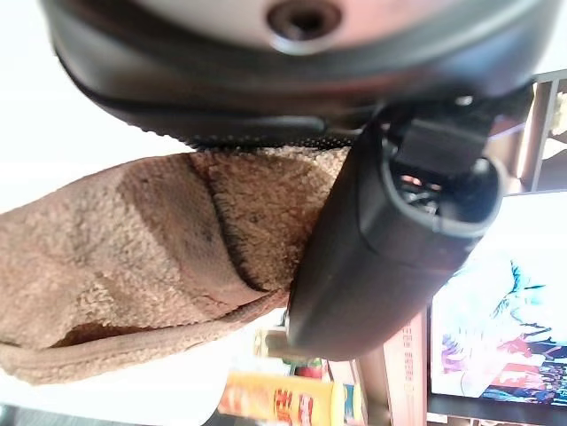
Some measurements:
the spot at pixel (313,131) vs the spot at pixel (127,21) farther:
spot at pixel (313,131)
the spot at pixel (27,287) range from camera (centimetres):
8.6
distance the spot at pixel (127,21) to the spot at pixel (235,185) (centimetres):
4.0
